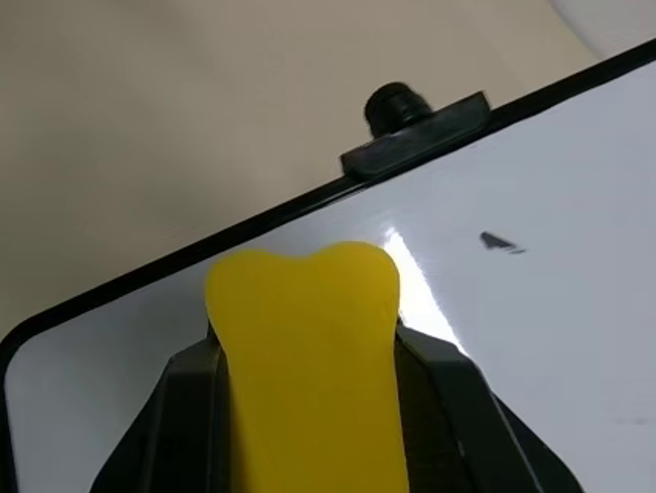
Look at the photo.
The small black knob located at x=394, y=108 measures 12 mm across.
